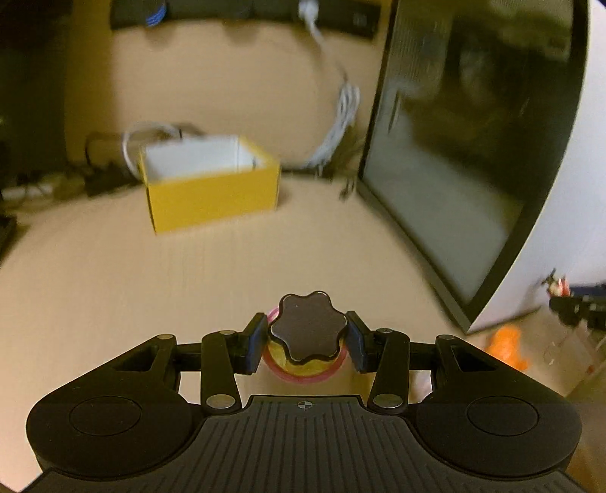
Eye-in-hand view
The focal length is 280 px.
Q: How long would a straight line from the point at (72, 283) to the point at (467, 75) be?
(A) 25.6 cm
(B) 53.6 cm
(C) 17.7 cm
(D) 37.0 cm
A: (B) 53.6 cm
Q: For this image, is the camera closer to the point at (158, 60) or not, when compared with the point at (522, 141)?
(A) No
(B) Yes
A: (A) No
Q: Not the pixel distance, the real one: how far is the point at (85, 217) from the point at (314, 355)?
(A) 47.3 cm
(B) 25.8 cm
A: (A) 47.3 cm
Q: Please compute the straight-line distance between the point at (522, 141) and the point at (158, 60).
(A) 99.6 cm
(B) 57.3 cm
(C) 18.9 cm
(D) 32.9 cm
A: (B) 57.3 cm
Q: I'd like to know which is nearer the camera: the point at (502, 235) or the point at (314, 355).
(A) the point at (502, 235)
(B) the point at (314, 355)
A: (B) the point at (314, 355)
